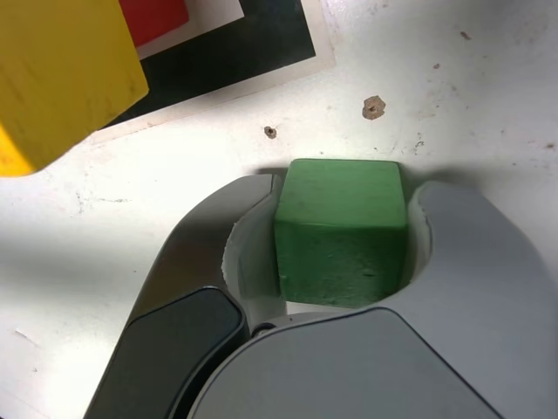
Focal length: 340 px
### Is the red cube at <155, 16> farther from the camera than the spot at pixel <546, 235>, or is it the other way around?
spot at pixel <546, 235>

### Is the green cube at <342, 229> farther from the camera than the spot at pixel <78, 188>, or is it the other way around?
spot at pixel <78, 188>

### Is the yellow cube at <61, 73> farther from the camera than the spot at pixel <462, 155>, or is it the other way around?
spot at pixel <462, 155>

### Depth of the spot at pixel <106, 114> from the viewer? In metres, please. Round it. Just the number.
0.07

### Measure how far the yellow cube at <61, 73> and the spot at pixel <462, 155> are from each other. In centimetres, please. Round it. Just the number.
12

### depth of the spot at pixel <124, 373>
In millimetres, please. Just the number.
61

